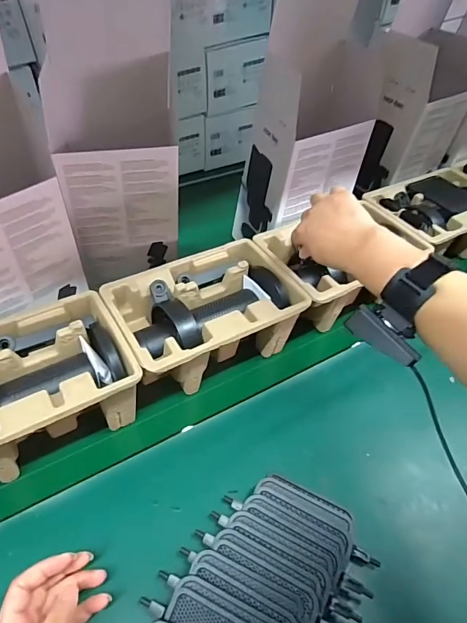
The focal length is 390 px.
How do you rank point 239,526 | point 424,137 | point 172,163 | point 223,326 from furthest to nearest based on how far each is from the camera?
point 424,137, point 172,163, point 223,326, point 239,526

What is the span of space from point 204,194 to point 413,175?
0.39 metres

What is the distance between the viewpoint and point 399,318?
37.5 cm

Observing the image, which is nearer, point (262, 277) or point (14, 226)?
point (14, 226)

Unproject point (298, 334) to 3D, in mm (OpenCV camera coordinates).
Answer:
(95, 38, 614)

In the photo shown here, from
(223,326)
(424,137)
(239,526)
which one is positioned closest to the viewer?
(239,526)

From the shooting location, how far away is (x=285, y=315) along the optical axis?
47.9cm

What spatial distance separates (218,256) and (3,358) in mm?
298

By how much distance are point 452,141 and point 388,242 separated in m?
0.54

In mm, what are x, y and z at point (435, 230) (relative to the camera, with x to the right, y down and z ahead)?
(297, -120, 626)

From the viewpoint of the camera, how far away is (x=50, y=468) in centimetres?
42.3

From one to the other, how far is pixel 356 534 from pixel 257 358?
0.24 meters

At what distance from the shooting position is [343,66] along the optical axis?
2.073ft

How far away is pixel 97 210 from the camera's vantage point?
50.5cm

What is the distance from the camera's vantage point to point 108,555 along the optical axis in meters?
0.36

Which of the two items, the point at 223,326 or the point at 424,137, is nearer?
the point at 223,326

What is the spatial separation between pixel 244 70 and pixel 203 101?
102 mm

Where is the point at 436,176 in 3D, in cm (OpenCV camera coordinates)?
(35.4, -23.7, 74.4)

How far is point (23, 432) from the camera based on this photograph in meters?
0.34

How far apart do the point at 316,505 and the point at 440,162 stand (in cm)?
70.0

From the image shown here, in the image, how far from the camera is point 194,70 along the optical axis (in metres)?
0.72

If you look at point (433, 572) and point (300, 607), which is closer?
point (300, 607)

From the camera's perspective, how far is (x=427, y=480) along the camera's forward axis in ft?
1.49
